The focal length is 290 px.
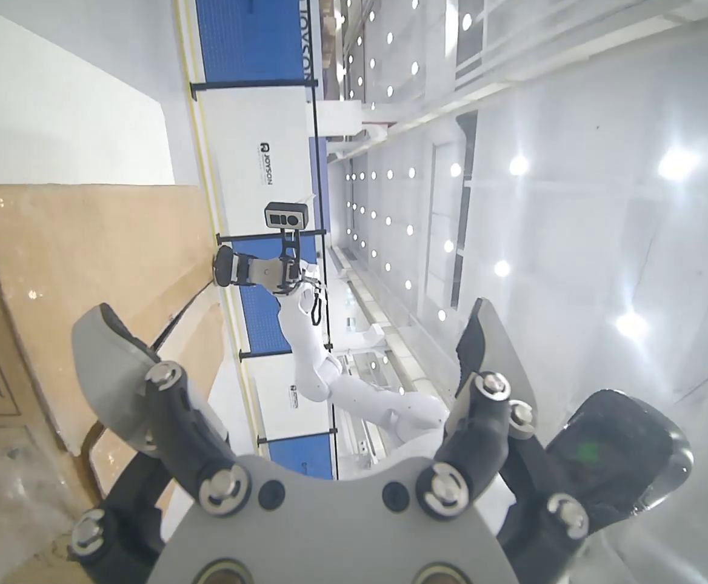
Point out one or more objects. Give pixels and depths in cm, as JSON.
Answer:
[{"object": "box", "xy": [86, 256], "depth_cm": 13.8}]

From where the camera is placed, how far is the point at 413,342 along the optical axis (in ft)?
23.747

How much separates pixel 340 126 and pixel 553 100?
3.472 metres

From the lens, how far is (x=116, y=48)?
1333mm

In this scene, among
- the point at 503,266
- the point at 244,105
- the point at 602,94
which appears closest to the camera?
the point at 244,105

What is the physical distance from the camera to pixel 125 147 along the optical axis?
449mm

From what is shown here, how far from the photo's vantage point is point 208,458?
0.207ft

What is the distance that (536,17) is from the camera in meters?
3.572

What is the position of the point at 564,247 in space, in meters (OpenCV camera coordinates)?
(3.132, -0.667, 4.388)

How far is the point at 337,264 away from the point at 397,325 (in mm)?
2304

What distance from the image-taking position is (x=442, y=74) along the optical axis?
5.096 meters

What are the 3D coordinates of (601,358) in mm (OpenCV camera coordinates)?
(3391, 911, 4004)

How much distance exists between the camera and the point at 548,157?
440.1 centimetres

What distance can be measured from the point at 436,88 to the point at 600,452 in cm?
640.4

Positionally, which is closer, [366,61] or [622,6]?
[622,6]

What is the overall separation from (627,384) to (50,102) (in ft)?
17.508

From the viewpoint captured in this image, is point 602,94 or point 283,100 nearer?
point 283,100

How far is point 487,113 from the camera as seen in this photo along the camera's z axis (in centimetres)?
519.9
